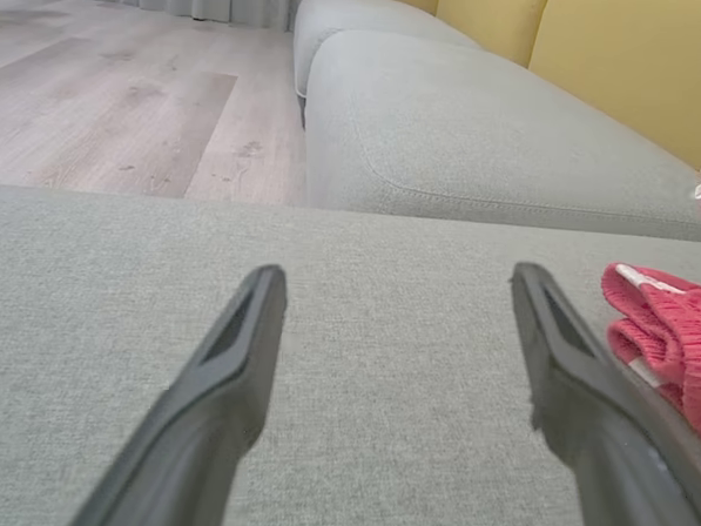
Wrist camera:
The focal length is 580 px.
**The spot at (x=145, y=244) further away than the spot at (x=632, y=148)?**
nope

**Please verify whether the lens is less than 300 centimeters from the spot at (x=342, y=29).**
yep

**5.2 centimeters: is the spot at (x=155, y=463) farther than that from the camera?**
yep

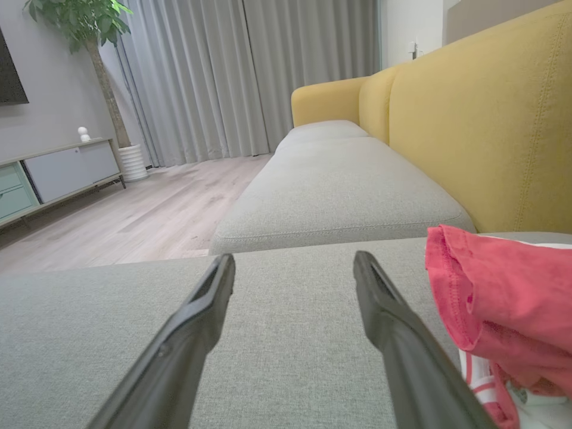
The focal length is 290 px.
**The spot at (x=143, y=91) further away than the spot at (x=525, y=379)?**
yep

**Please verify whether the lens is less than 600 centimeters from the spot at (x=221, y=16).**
yep

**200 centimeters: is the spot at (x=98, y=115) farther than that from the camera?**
yep

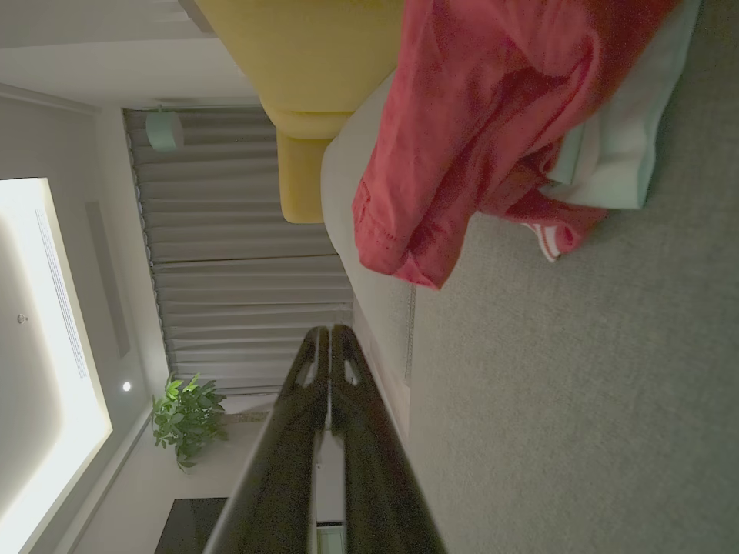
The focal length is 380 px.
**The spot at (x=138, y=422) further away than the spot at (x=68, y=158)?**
yep

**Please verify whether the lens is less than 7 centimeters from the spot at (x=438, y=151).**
nope

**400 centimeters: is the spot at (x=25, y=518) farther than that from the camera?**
nope

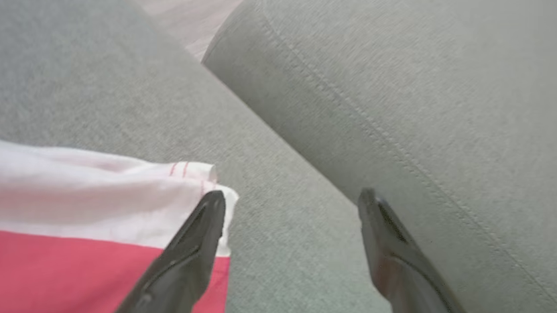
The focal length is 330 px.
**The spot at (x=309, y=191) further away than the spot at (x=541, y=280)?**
nope

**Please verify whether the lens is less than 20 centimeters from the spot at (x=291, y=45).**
nope

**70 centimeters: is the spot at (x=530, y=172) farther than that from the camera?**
nope

